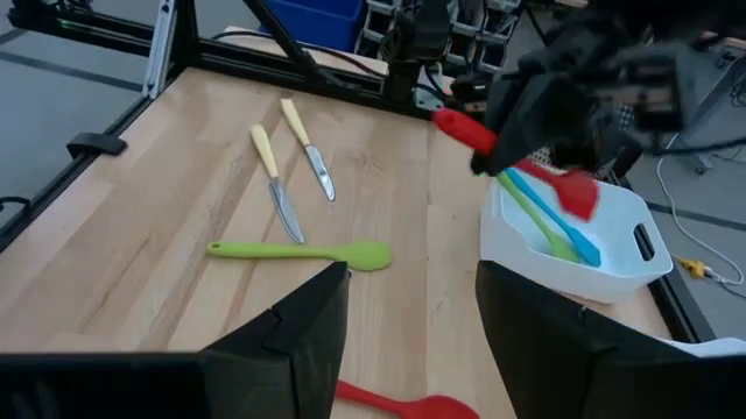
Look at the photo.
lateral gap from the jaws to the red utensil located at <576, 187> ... Right 6 inches
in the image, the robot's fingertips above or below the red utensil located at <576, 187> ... Below
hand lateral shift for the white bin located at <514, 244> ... Right 6 inches
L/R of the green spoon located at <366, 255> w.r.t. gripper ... Left
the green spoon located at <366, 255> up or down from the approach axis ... Down
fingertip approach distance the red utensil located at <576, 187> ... 8 inches
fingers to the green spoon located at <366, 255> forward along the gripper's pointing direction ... 12 inches
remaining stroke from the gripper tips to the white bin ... 11 inches
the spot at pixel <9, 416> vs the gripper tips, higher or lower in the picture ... Lower
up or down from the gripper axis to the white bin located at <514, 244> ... Down
